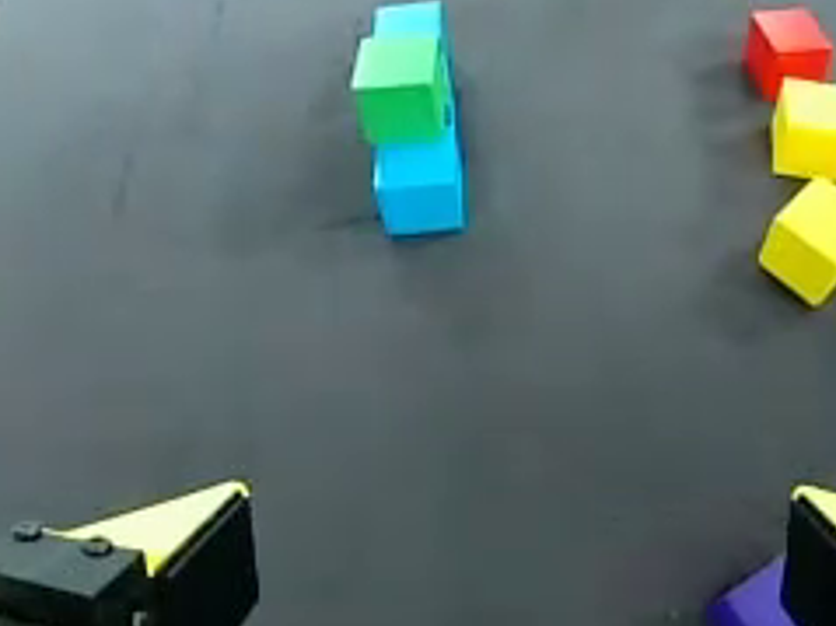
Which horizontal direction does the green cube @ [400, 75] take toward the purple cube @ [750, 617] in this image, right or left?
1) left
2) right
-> 2
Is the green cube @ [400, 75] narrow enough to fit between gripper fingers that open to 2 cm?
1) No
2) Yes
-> 1
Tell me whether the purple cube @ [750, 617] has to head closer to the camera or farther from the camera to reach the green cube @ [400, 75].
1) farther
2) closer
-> 1
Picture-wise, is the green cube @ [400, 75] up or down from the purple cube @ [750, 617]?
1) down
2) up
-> 2
